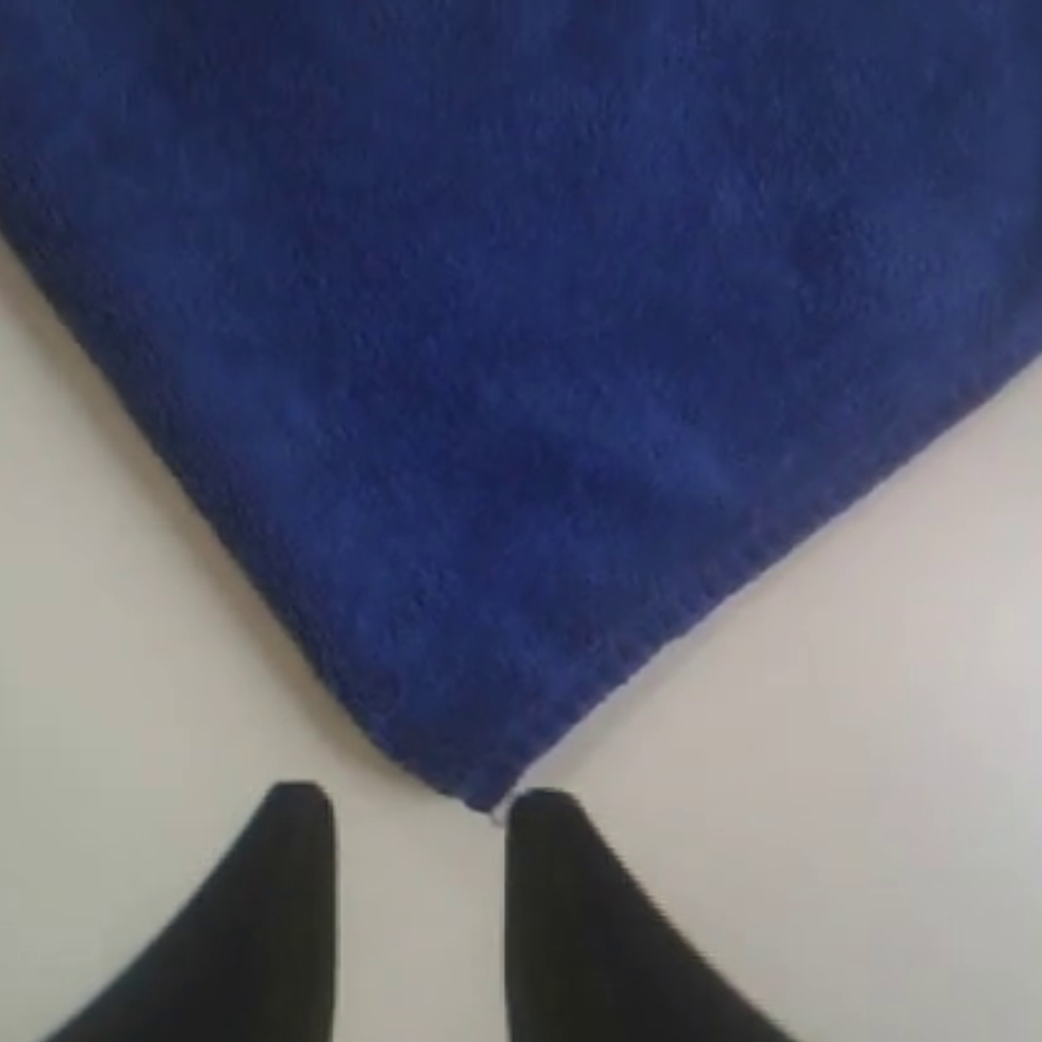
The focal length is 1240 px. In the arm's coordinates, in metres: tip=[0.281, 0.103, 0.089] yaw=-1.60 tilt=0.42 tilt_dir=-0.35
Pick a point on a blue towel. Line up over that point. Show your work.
Blue towel: at (510, 314)
Where the gripper would land: (336, 771)
Error right in the image: about 0.026 m
Error up in the image: about 0.076 m
Image right, in the arm's axes = (cos(yaw), sin(yaw)) = (cos(-1.60), sin(-1.60)) = (-0.029, -1.000)
Image up, in the arm's axes = (-sin(yaw), cos(yaw)) = (1.000, -0.029)
Move = error right * image right + error up * image up = 0.026 * (-0.029, -1.000) + 0.076 * (1.000, -0.029) = (0.075, -0.028) m
Target = tip + move = (0.281, 0.103) + (0.075, -0.028) = (0.356, 0.075) m
Distance to move = sqrt(0.075^2 + (-0.028)^2) = 0.080 m
Lined up already (within 0.02 m)? 0.080 >= 0.02, so no
